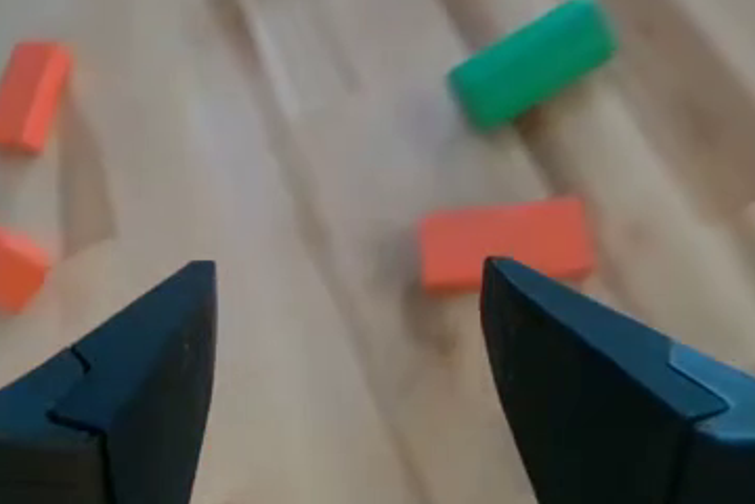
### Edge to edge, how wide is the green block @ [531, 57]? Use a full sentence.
The true width of the green block @ [531, 57] is 3 cm.

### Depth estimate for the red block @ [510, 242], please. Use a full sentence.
Along the camera's viewing axis, the red block @ [510, 242] is 26 cm out.

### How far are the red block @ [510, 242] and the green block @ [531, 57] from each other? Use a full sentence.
Measured point to point, the red block @ [510, 242] and the green block @ [531, 57] are 8 cm apart.

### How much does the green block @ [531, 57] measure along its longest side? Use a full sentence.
The longest visible dimension of the green block @ [531, 57] is 7 cm.

